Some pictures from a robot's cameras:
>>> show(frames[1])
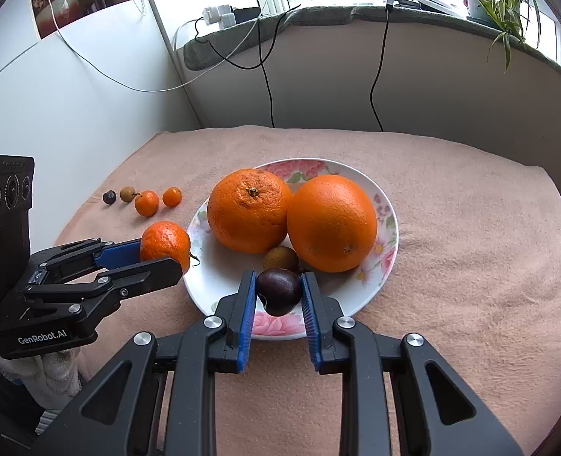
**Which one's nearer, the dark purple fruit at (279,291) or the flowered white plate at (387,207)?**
the dark purple fruit

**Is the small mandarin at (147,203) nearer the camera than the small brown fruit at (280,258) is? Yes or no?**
no

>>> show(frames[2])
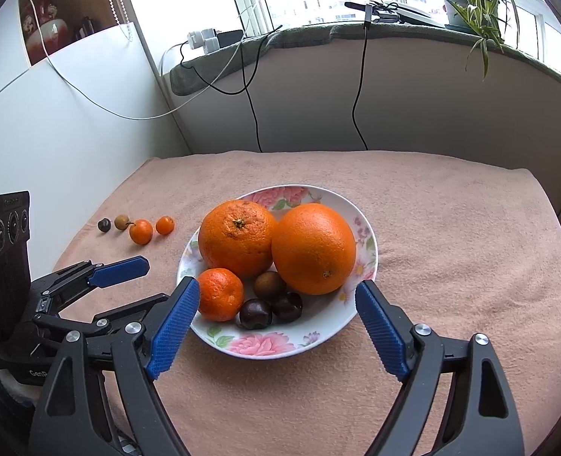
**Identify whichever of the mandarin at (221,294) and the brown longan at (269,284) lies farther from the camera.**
the brown longan

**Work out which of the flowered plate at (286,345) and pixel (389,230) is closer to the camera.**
the flowered plate at (286,345)

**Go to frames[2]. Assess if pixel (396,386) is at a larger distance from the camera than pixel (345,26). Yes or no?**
no

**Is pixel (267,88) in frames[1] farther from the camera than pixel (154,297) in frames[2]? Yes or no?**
yes

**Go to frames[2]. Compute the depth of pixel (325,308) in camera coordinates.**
roughly 6.4 in

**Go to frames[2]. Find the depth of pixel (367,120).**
roughly 15.5 in

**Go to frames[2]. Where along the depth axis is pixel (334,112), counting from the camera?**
roughly 16.0 in

